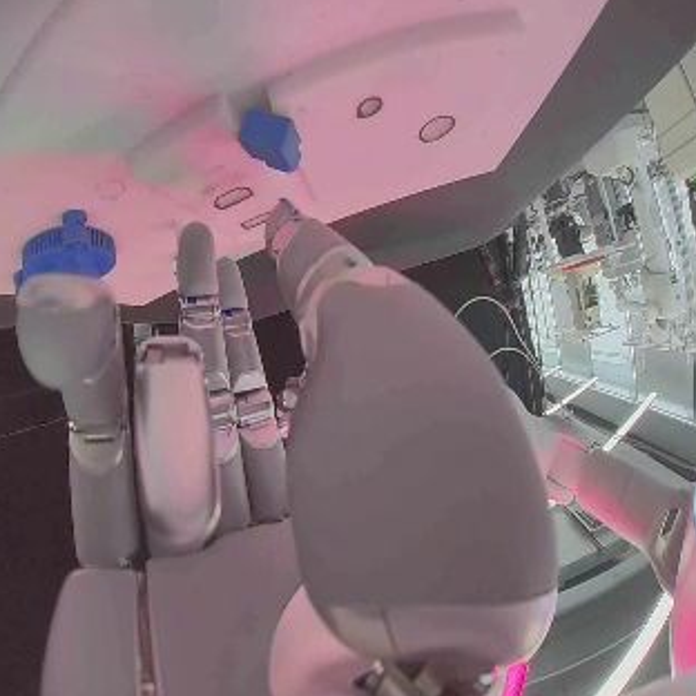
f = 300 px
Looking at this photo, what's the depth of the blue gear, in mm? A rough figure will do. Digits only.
105
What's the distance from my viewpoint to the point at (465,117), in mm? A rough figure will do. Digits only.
141
